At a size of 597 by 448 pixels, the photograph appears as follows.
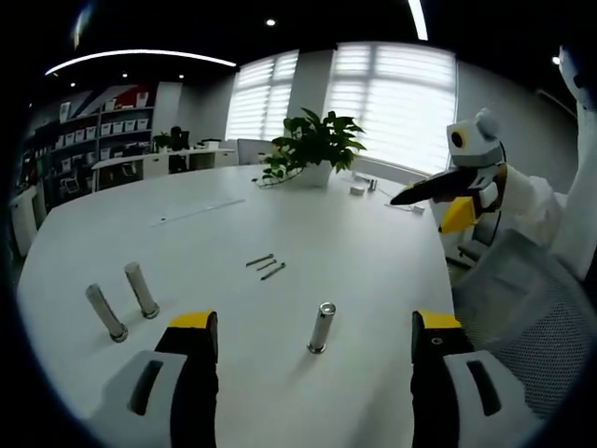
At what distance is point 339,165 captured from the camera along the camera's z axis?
3.046ft

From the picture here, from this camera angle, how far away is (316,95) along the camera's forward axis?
7.695ft

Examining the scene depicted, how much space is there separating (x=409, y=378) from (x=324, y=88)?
2987 millimetres

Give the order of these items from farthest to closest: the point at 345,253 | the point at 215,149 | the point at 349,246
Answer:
the point at 215,149 → the point at 349,246 → the point at 345,253

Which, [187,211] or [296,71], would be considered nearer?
[187,211]

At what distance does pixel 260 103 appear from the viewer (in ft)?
9.723

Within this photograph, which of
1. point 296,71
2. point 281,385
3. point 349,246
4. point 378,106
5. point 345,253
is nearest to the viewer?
point 281,385

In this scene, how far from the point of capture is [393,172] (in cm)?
214.3

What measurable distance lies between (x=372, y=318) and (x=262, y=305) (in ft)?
0.449

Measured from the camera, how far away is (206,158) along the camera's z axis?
111.93 inches

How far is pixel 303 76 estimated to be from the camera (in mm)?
2350

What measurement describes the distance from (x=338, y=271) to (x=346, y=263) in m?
0.031

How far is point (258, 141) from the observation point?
63.33 inches

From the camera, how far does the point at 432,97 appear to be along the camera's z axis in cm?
165.5

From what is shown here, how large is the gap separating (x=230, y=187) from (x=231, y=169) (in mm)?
457

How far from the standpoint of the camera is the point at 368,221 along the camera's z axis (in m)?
0.557

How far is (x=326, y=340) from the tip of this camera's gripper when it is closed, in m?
0.094

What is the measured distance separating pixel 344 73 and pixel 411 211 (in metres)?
2.450

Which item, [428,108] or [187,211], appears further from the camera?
[428,108]

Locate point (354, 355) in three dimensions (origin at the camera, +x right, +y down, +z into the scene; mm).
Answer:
(44, 131, 170)

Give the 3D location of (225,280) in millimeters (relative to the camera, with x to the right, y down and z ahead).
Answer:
(-117, 71, 244)

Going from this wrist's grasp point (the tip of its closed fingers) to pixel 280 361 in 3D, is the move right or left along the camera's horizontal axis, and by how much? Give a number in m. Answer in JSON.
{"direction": "left", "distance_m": 0.033}

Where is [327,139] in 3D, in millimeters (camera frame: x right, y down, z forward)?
(70, -383, 793)

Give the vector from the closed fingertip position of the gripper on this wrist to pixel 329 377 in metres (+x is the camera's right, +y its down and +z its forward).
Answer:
(0.013, 0.080, 0.029)

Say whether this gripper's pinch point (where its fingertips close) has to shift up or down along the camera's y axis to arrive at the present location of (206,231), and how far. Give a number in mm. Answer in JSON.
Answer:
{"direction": "up", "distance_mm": 51}

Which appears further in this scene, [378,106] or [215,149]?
[215,149]

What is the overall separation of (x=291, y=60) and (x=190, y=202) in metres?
3.383
